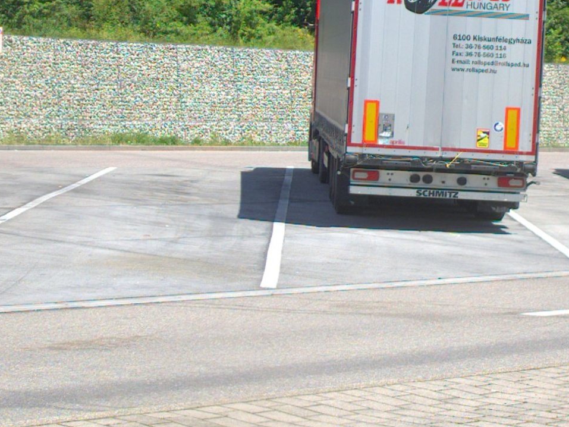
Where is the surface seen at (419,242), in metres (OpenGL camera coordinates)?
(1.65, -0.36, -24.94)

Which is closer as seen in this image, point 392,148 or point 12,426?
point 12,426

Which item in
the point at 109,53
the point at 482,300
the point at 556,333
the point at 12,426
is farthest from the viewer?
the point at 109,53

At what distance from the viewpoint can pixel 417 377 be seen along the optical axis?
12063 mm

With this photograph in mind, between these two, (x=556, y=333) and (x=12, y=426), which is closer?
(x=12, y=426)

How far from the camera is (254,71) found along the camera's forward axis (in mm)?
54663

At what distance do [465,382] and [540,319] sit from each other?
17.9ft

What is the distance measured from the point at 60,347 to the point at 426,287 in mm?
6461

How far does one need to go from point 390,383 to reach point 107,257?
32.6ft

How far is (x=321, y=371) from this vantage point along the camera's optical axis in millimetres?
12365

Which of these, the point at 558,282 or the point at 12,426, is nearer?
the point at 12,426

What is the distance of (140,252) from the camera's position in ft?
72.6

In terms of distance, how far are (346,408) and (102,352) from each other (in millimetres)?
3787

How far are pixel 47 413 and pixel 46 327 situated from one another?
4733 mm

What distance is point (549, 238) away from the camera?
26.2 meters

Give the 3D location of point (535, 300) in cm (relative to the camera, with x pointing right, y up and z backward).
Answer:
(220, -76, -1784)

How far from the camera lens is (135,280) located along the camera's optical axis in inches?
752

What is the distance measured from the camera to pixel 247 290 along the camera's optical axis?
18.8 metres

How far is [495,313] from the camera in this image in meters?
16.7

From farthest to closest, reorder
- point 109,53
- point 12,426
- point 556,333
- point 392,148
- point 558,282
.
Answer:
point 109,53, point 392,148, point 558,282, point 556,333, point 12,426

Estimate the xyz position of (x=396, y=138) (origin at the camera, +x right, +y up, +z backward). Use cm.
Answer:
(146, 96, -2657)

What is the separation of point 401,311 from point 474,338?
2195 mm

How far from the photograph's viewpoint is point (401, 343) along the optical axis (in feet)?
46.3
